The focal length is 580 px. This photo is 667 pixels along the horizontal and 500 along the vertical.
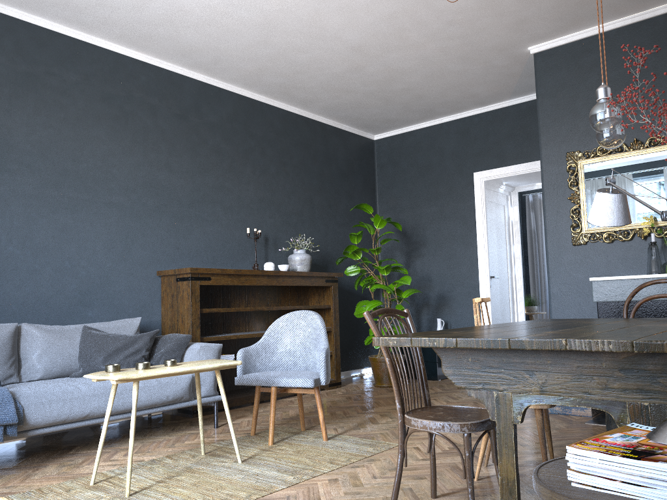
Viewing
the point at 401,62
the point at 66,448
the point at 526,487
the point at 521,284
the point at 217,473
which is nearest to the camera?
the point at 526,487

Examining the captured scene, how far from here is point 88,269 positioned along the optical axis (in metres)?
4.37

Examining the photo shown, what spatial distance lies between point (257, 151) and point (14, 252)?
257 centimetres

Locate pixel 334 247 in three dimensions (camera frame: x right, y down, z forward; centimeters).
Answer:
(1, -14, 665)

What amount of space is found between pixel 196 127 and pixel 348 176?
224 centimetres

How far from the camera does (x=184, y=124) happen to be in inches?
203

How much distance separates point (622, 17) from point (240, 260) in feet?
12.5

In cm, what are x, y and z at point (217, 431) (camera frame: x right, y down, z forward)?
(-79, 118, 397)

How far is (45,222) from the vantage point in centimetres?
415

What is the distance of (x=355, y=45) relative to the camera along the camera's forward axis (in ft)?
15.8

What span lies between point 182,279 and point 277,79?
2.17m

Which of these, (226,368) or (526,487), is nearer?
(526,487)

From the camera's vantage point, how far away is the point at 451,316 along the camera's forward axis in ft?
21.8

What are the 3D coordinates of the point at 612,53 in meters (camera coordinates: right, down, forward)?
(2.21, -1.63, 4.58)

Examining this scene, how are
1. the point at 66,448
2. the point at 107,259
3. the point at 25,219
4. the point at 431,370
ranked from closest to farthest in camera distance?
the point at 66,448, the point at 25,219, the point at 107,259, the point at 431,370

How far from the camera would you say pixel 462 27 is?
180 inches

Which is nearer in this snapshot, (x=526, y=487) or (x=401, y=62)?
(x=526, y=487)

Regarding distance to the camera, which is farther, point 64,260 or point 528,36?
point 528,36

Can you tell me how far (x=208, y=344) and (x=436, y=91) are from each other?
356cm

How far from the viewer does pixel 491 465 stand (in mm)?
2936

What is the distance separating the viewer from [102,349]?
12.4 ft

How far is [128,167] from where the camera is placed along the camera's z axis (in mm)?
4697

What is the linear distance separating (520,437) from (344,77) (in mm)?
3602
